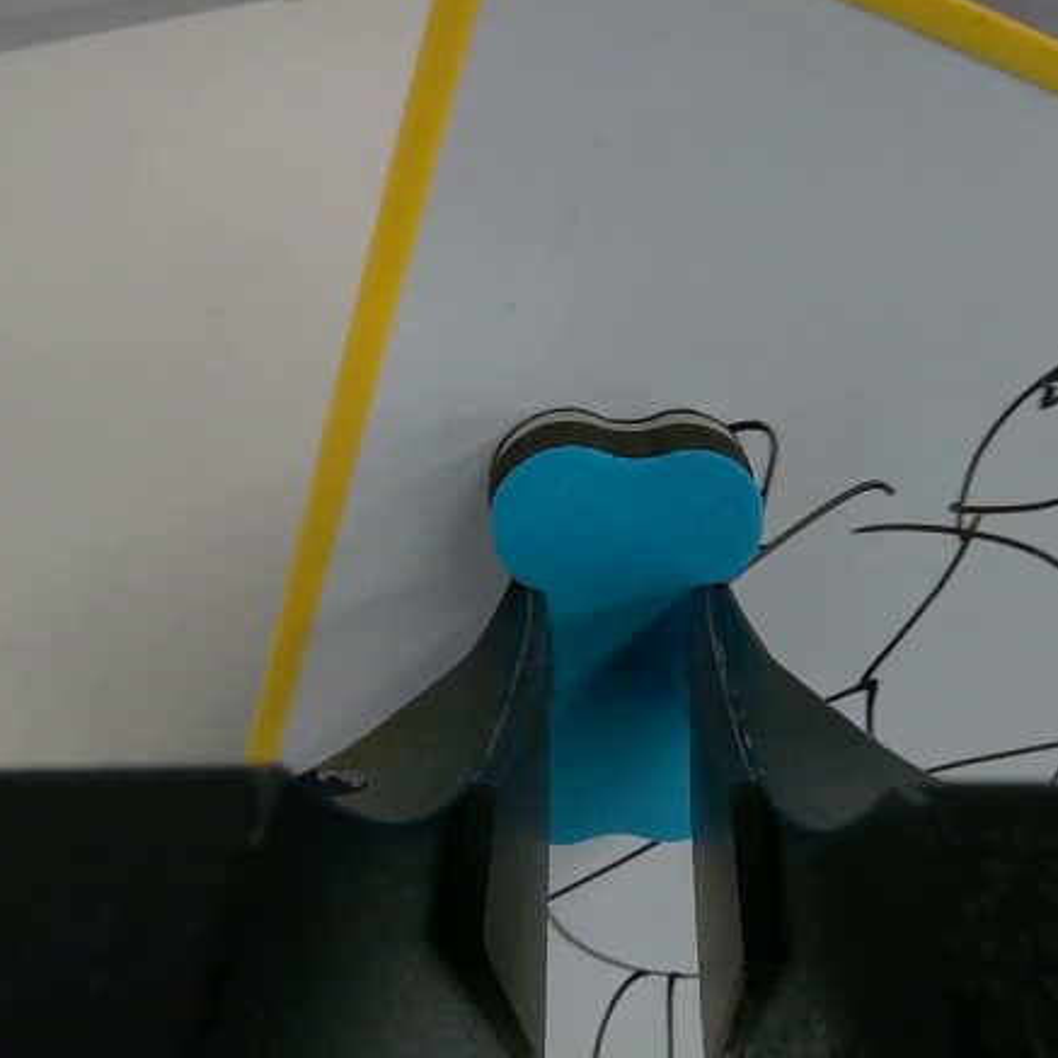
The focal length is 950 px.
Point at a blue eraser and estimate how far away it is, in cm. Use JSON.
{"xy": [618, 514], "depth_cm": 13.0}
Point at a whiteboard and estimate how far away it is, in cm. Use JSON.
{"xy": [715, 187], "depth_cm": 13.6}
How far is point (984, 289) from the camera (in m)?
0.15
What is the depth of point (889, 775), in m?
0.08
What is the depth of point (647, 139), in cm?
13.3
